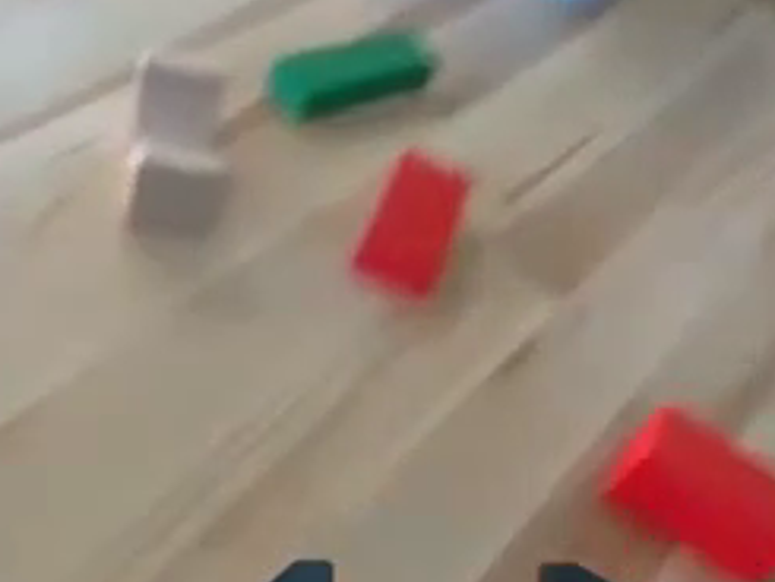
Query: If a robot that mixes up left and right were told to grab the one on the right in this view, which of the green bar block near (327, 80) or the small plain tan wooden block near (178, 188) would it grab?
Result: The small plain tan wooden block.
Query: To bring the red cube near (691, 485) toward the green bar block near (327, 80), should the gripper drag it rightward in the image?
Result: No.
